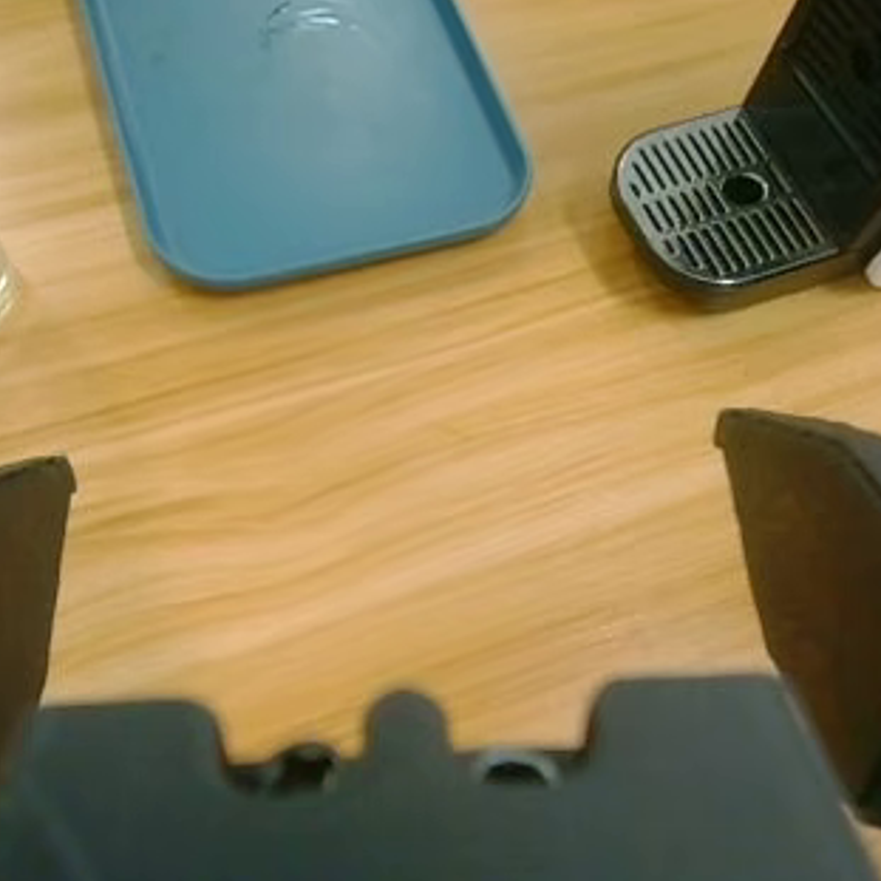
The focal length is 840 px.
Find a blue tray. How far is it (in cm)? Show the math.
Location: (315, 126)
Endpoints: (118, 115), (462, 20)
Span in pixels = √((462 − 118)² + (115 − 20)²) = 357 px
Real span ≈ 16.9 cm
Depth = focal length × real span ÷ span in pixels = 840 × 16.9 ÷ 357 = 39.8 cm
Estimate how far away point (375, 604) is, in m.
0.304
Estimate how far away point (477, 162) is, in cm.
37.7
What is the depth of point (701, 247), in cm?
34.1
